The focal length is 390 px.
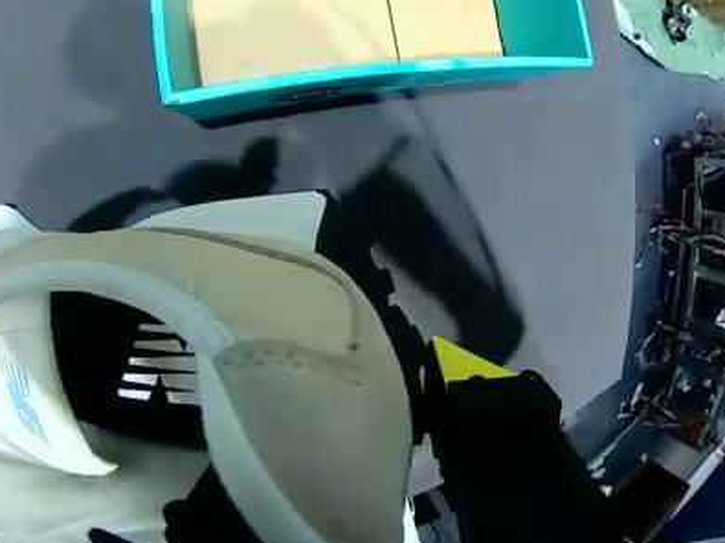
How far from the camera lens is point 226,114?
32.9cm

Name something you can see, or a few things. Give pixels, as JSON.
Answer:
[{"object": "heel collar", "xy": [257, 367]}]

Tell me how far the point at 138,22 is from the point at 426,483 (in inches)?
28.89

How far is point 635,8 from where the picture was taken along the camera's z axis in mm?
1281

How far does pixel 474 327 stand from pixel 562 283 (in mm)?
162

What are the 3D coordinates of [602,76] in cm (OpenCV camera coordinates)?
(36.5, -28.3, 45.1)

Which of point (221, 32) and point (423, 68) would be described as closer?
point (423, 68)

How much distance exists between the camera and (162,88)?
0.199 metres

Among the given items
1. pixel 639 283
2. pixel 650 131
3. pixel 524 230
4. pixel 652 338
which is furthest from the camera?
pixel 652 338

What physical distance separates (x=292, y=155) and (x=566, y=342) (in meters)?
0.512

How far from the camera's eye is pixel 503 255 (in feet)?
1.578

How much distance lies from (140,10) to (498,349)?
610 mm

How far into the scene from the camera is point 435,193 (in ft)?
1.402

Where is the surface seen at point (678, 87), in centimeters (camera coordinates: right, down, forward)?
(185.7, -99.3, 152.6)

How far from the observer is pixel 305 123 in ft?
1.195

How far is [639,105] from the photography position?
4.764 feet

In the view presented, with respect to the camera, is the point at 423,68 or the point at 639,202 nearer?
the point at 423,68

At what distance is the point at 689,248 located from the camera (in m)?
1.577
